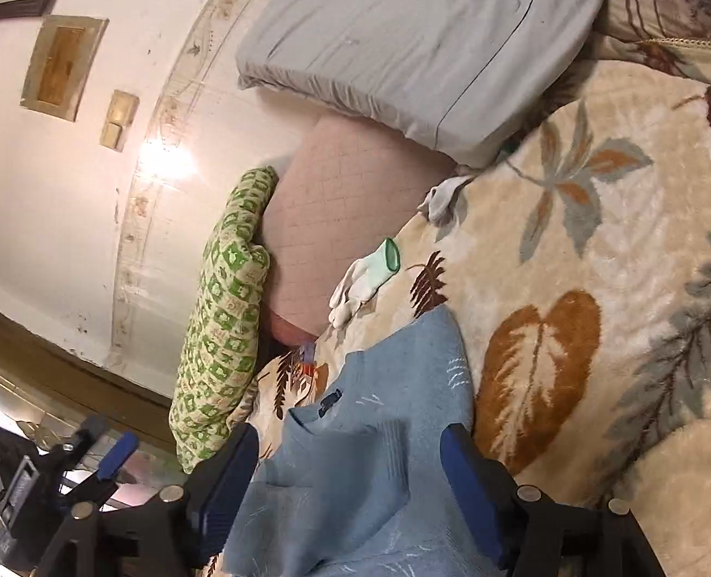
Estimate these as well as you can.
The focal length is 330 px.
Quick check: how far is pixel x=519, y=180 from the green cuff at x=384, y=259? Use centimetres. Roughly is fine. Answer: Around 23 cm.
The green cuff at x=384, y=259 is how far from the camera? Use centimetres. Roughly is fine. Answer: 48 cm from the camera.
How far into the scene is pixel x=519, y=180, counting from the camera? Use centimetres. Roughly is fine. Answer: Estimated at 30 cm.
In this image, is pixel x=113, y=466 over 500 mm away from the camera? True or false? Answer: false
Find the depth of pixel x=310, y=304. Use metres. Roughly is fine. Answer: Somewhere near 0.61 m.
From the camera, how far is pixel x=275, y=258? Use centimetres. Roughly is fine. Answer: It's roughly 59 cm from the lens.
